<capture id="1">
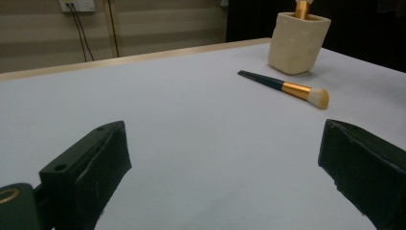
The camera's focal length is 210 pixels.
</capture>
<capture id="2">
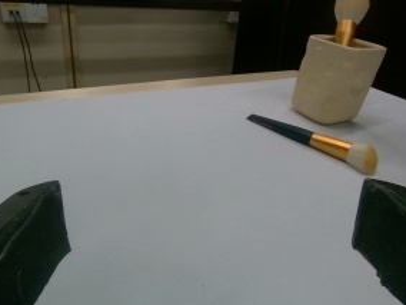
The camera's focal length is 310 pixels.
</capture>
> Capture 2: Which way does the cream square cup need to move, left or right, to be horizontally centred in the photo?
Left.
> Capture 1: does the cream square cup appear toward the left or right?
Right.
